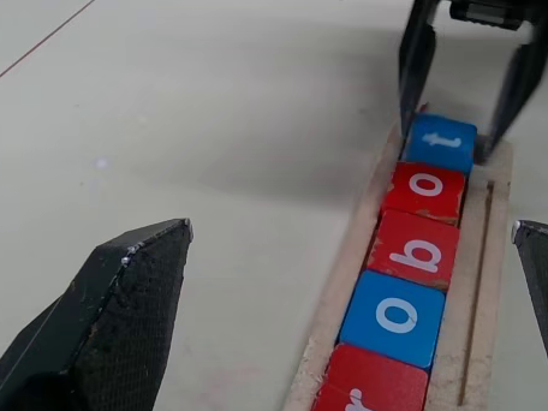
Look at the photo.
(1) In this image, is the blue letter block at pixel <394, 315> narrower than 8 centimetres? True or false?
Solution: True.
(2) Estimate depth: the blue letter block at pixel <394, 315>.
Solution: Approximately 16.5 centimetres.
